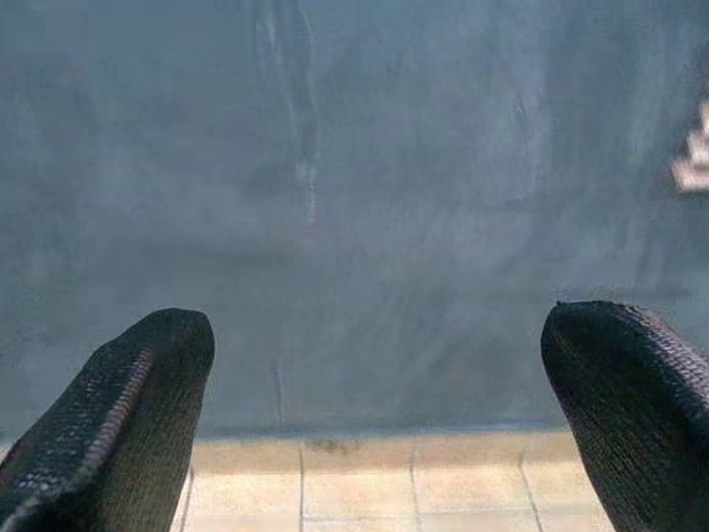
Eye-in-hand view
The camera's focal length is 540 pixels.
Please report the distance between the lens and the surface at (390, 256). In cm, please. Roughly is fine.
63 centimetres.
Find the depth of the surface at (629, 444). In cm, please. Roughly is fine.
7 centimetres.
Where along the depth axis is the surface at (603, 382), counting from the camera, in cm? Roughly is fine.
8 centimetres.
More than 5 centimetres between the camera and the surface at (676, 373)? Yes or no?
Yes.
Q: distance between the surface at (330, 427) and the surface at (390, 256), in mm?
350 millimetres.
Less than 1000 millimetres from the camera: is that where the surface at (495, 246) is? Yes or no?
Yes.
